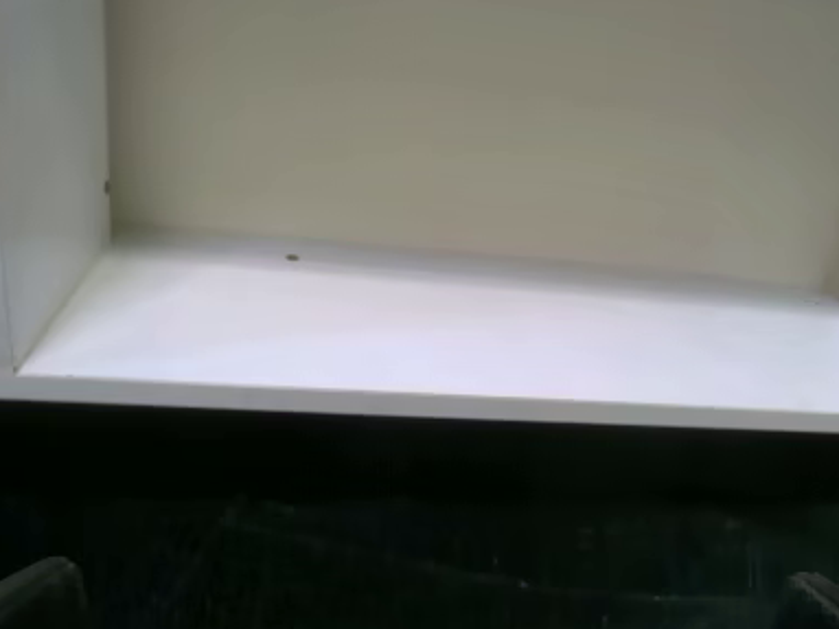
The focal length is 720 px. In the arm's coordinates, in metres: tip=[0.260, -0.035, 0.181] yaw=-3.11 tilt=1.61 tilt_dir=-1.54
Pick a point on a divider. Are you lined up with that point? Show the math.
Divider: pixel (29, 154)
Where the gripper would land if it went straight down: below the image
Offset right in the image ≈ -0.171 m
Offset up in the image ≈ 0.224 m
Image right, in the arm's axes = (cos(yaw), sin(yaw)) = (cos(-3.11), sin(-3.11)) = (-1.000, -0.032)
Image up, in the arm's axes = (-sin(yaw), cos(yaw)) = (0.032, -1.000)
Move = offset right × image right + offset up × image up = -0.171 × (-1.000, -0.032) + 0.224 × (0.032, -1.000) = (0.178, -0.219) m
Goal = tip + move = (0.260, -0.035) + (0.178, -0.219) = (0.438, -0.254) m
Distance to move = √(0.178² + (-0.219)²) = 0.282 m
Lined up (within 0.02 m)? 0.282 ≥ 0.02, so no
